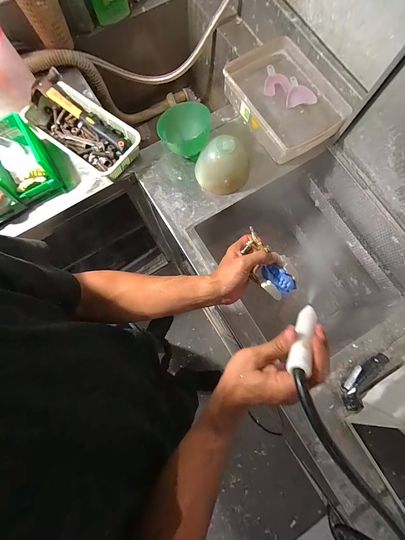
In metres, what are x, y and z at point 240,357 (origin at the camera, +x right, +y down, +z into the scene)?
(0.048, 0.111, 0.311)

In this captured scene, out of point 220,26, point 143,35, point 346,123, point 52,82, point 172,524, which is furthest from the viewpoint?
point 143,35

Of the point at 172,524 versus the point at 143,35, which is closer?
the point at 172,524

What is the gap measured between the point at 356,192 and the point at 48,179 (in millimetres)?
726

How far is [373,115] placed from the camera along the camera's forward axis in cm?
48.5

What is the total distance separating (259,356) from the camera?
0.297 metres

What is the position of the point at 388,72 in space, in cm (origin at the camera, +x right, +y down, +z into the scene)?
(32.3, -34.4, 42.3)

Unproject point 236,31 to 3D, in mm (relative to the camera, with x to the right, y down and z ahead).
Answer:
(96, -668, 682)

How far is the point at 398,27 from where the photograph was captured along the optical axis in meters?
0.440

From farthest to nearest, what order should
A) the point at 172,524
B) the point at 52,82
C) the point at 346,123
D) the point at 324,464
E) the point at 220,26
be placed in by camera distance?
the point at 220,26 → the point at 52,82 → the point at 346,123 → the point at 324,464 → the point at 172,524

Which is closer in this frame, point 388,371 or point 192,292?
point 192,292

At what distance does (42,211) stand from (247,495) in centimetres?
151.4

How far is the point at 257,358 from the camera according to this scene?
297 mm

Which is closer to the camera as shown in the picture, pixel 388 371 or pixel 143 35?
pixel 388 371

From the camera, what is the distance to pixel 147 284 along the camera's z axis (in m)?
0.398

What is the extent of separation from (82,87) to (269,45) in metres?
0.487

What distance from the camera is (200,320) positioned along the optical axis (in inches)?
54.55

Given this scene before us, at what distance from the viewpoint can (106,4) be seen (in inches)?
25.39

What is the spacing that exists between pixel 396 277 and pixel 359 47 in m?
0.521

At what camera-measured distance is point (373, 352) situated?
0.505 metres

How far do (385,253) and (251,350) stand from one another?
52.7 cm

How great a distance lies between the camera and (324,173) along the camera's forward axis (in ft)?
2.220

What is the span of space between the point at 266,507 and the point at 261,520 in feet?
0.195
